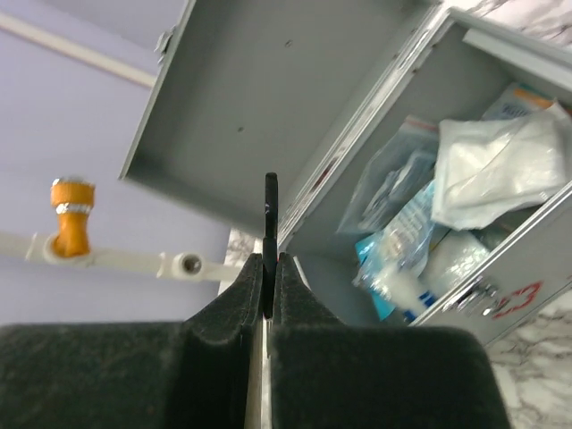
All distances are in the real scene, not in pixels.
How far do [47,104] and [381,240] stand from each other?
2.042 ft

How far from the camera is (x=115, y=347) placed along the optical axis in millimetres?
33

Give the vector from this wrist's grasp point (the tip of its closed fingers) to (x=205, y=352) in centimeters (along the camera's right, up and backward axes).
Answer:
(-0.4, 0.3, 10.7)

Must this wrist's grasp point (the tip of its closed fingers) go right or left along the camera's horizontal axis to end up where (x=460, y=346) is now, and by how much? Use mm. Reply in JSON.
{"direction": "right", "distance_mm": 22}

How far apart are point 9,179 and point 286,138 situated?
52.3 cm

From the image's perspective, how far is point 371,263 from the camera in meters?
0.345

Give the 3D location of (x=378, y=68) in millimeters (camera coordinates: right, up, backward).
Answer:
(77, 126, -296)

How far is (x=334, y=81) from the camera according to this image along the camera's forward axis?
311 mm

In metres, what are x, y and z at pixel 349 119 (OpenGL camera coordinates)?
(0.054, 0.086, -0.311)

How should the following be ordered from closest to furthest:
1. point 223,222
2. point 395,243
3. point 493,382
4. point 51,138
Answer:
1. point 493,382
2. point 395,243
3. point 223,222
4. point 51,138

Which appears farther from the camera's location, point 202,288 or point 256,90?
point 202,288

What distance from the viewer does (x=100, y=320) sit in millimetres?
647

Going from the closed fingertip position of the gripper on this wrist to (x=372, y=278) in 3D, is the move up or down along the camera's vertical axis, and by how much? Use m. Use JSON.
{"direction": "down", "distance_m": 0.034}

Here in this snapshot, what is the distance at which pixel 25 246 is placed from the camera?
15.34 inches

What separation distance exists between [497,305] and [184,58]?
284 mm

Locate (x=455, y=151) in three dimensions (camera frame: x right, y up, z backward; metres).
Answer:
(0.138, 0.054, -0.288)

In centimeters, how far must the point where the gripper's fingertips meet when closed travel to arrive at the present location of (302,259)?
23.7

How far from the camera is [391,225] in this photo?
34.0cm

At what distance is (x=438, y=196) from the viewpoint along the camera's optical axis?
0.912ft

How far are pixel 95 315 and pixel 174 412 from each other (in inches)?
28.22

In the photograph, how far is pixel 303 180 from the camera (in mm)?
340

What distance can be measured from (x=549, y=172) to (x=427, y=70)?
0.376ft

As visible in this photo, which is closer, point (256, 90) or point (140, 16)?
point (256, 90)

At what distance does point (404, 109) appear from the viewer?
0.948 ft

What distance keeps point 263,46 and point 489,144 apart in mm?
197

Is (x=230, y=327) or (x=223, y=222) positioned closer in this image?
(x=230, y=327)

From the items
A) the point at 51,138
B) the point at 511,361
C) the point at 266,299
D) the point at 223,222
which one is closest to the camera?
the point at 266,299
